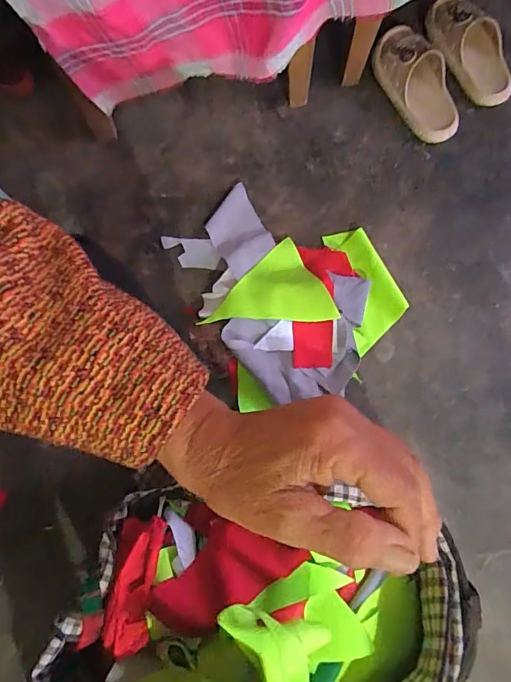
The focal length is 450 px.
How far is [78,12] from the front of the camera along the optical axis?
1.814ft

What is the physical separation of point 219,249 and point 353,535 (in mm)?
643

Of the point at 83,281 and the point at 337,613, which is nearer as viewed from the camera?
the point at 83,281

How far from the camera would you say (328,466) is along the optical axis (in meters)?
0.193

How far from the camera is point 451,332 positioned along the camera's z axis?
29.23 inches

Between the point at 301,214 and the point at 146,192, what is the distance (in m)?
0.285

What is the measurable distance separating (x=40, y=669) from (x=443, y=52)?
1.074 m

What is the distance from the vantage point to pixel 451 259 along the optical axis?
768 millimetres

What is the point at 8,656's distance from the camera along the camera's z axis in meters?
0.646

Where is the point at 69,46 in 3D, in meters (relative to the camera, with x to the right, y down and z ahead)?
(-0.250, -0.395, 0.604)

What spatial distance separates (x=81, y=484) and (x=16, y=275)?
1.838 ft

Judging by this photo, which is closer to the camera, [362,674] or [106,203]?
[362,674]

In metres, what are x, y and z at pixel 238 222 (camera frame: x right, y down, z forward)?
(-0.029, -0.205, 0.780)

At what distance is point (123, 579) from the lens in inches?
19.65

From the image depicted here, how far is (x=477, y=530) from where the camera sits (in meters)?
0.684

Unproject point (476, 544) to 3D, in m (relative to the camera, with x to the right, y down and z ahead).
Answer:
(0.334, 0.308, 0.681)

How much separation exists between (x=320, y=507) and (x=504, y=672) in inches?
27.53

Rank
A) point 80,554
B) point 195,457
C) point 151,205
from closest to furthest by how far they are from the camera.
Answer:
point 195,457 → point 80,554 → point 151,205

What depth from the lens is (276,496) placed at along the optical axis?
195mm

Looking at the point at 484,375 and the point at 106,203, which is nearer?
the point at 484,375

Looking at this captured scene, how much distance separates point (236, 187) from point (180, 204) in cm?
10.3

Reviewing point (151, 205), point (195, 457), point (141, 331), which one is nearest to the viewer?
point (195, 457)

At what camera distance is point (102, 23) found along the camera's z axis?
0.570 meters
